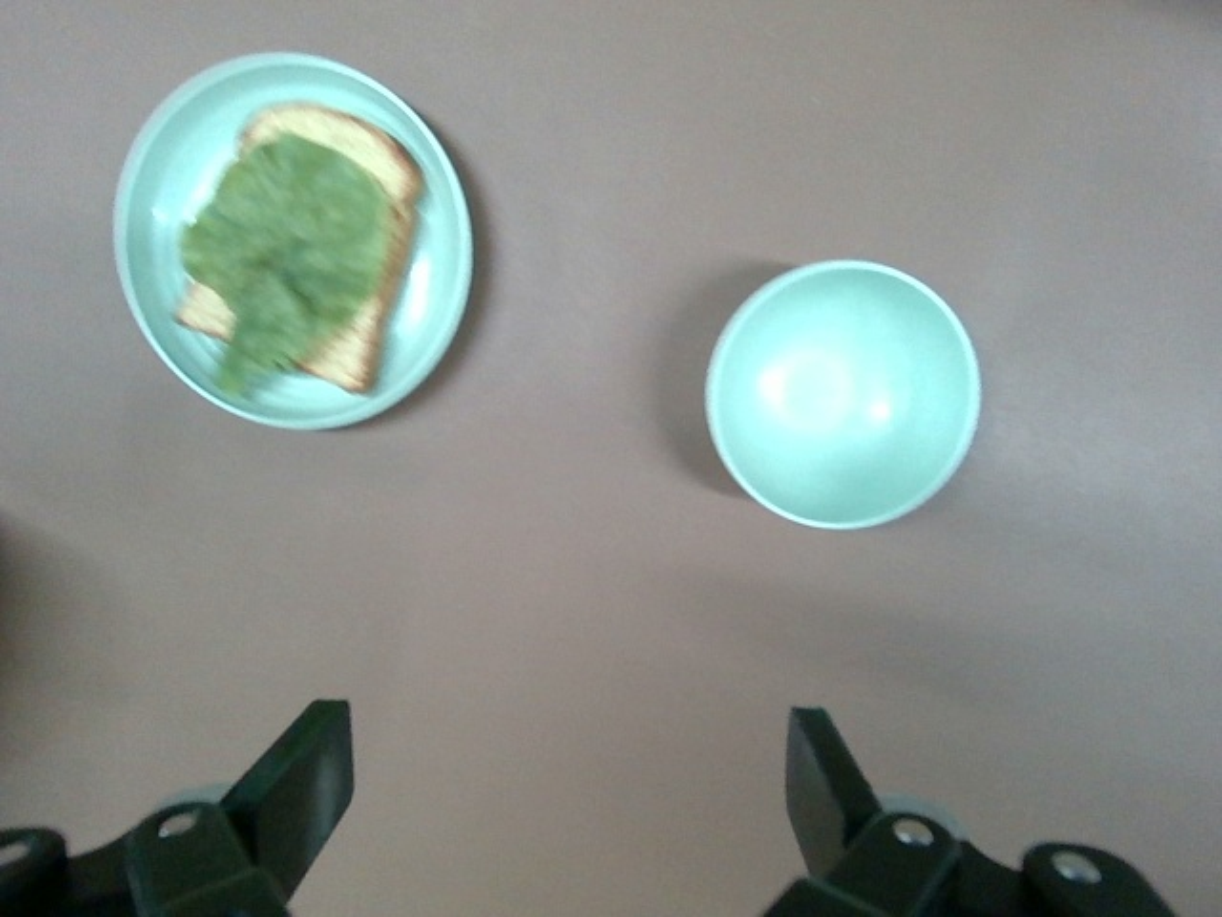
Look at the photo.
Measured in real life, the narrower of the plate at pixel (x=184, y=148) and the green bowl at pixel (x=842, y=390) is the green bowl.
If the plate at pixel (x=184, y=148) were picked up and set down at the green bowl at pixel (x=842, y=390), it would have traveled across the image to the right.
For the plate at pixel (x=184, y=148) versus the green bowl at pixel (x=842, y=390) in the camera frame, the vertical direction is up.
